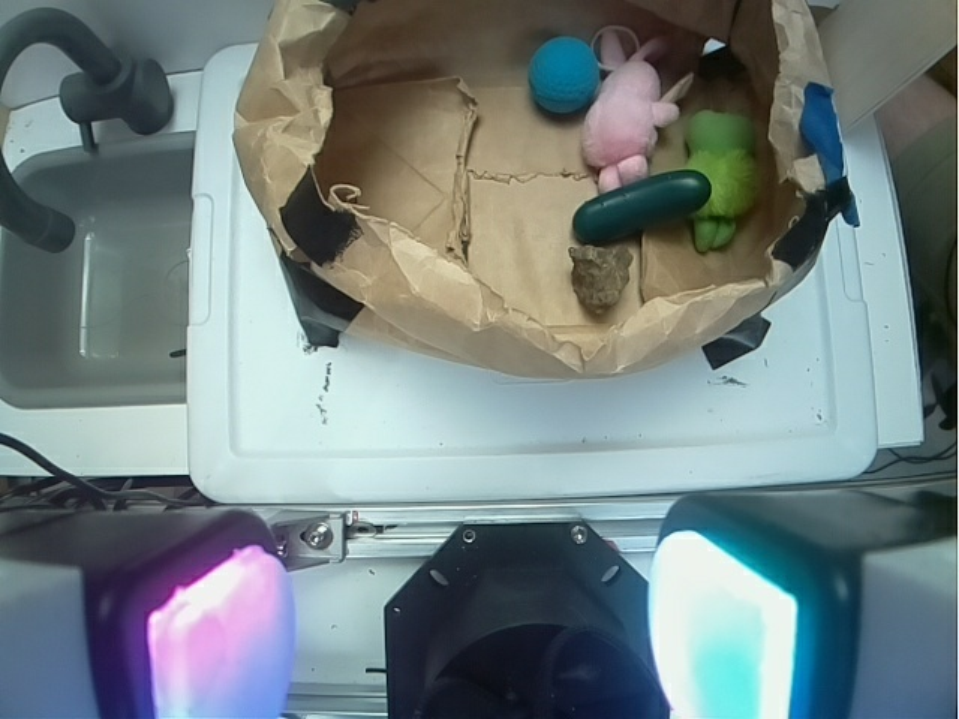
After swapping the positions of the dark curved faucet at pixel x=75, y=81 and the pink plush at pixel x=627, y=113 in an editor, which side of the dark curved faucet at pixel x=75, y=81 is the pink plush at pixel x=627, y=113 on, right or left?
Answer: left
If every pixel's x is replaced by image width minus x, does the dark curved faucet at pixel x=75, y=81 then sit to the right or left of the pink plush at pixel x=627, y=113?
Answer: right
